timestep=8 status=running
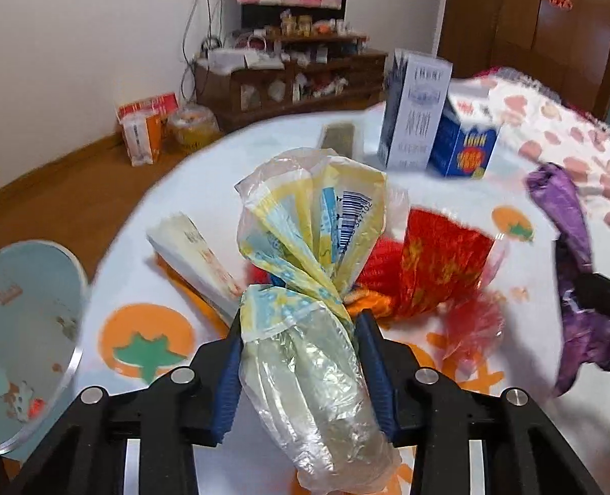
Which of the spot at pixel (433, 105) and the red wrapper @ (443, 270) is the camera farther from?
the spot at pixel (433, 105)
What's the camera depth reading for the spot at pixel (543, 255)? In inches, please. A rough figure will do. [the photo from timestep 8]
10 inches
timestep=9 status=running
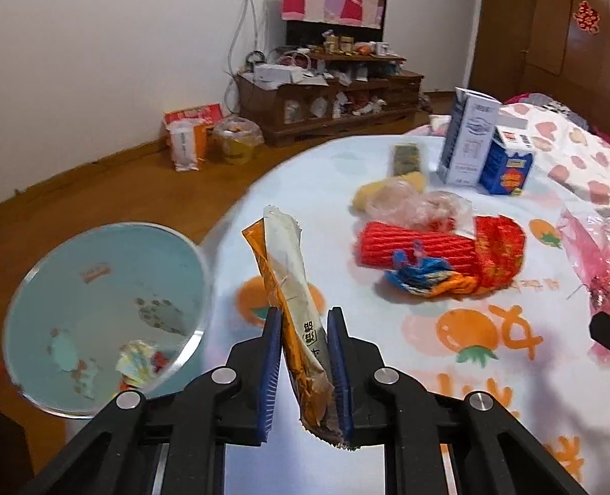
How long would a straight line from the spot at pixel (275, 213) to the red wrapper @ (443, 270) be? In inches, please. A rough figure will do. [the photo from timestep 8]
4 inches
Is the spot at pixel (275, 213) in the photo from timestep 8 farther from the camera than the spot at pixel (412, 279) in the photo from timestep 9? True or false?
false
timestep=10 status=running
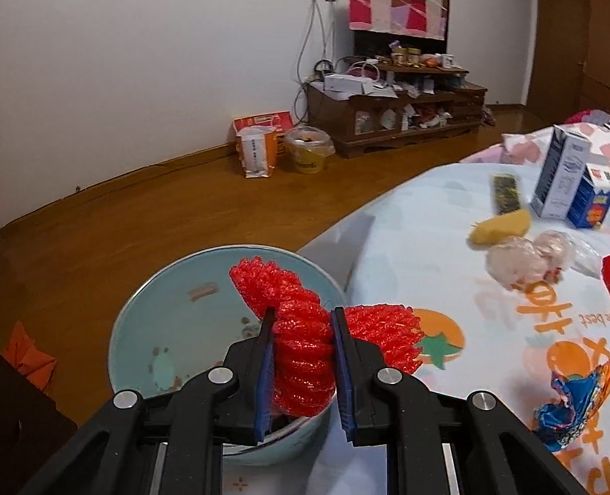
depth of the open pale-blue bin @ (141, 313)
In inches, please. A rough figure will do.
11 inches
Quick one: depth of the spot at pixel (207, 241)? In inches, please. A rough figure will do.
52 inches
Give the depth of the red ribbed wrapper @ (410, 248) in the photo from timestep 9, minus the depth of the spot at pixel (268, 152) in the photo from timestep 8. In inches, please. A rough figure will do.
-3 inches
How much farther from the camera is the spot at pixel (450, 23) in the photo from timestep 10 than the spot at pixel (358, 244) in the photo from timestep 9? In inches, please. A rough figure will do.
68 inches
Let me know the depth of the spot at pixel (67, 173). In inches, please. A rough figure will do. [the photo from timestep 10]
59 inches
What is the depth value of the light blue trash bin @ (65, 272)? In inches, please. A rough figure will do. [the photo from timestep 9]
11 inches
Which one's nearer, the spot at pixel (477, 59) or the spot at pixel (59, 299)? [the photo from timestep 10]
the spot at pixel (59, 299)
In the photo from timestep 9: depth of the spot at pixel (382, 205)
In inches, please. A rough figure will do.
11 inches
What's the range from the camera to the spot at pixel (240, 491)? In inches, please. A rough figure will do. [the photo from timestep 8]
4 inches
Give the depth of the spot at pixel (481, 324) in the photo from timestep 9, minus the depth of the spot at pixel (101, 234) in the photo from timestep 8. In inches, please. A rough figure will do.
-34 inches
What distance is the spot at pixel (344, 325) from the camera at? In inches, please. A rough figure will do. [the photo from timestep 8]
4 inches
